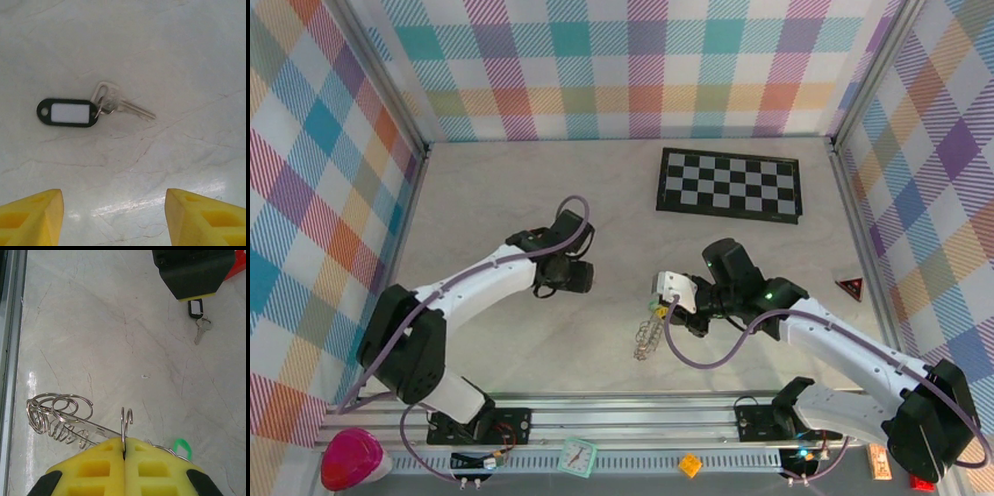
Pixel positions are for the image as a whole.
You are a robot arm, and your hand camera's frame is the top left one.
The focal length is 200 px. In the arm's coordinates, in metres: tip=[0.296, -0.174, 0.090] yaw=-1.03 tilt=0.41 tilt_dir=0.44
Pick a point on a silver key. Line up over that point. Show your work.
Silver key: pixel (123, 106)
Going straight down, the gripper lands at: (109, 162)
Error right in the image ≈ 0.011 m
Error up in the image ≈ 0.046 m
Image right, in the arm's axes = (cos(yaw), sin(yaw)) = (cos(-1.03), sin(-1.03)) = (0.515, -0.857)
Image up, in the arm's axes = (-sin(yaw), cos(yaw)) = (0.857, 0.515)
Move = error right * image right + error up * image up = 0.011 * (0.515, -0.857) + 0.046 * (0.857, 0.515) = (0.045, 0.014) m
Target = tip + move = (0.296, -0.174) + (0.045, 0.014) = (0.341, -0.160) m
Distance to move = sqrt(0.045^2 + 0.014^2) = 0.047 m
Lined up to begin with (within 0.02 m)? 0.047 >= 0.02, so no
